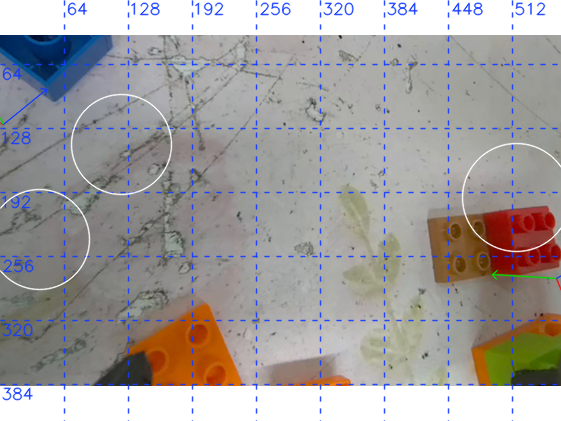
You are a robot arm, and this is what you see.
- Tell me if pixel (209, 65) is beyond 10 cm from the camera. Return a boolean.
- true
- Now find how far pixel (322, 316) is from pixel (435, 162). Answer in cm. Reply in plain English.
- The distance separating pixel (435, 162) and pixel (322, 316) is roughly 10.2 cm.
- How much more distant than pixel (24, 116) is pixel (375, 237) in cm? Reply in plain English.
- In this image, pixel (375, 237) is behind pixel (24, 116) by roughly 3.7 cm.
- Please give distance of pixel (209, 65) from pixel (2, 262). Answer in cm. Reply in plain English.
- distance from pixel (209, 65) to pixel (2, 262) is roughly 10.5 cm
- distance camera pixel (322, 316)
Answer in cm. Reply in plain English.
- From the viewpoint of this photo, pixel (322, 316) is 20.8 cm away.
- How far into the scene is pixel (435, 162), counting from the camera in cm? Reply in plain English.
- In camera coordinates, pixel (435, 162) has a depth of 23.5 cm.
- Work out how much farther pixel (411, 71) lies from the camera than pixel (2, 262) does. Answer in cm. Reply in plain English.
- From the viewpoint, pixel (411, 71) is farther than pixel (2, 262) by approximately 5.9 cm.
